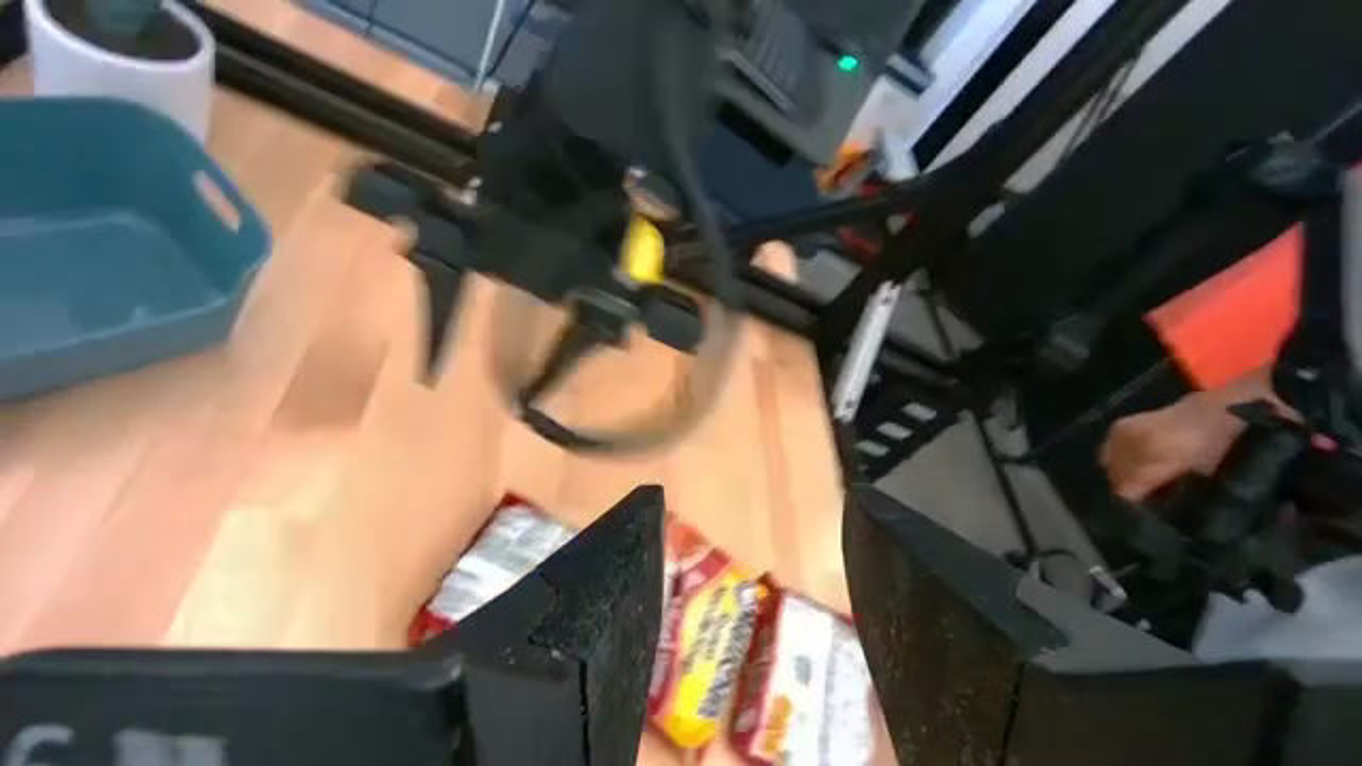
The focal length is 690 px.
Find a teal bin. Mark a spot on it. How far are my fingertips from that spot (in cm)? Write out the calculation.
Where the fingertips would meet: at (751, 511), depth ~ 11.0 cm
Teal bin: at (107, 254), depth ~ 42.4 cm
Ahead = object depth - fingertip depth = 42.4 - 11.0 = 31.4 cm
Right of the fingertips ~ -37.1 cm
Down from the fingertips ~ -10.4 cm
Distance = sqrt(ahead**2 + right**2 + down**2) = sqrt(31.4**2 + (-37.1)**2 + (-10.4)**2) = 49.7 cm
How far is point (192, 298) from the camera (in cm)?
43.6
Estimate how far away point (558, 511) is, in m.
0.489
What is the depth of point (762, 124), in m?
1.025
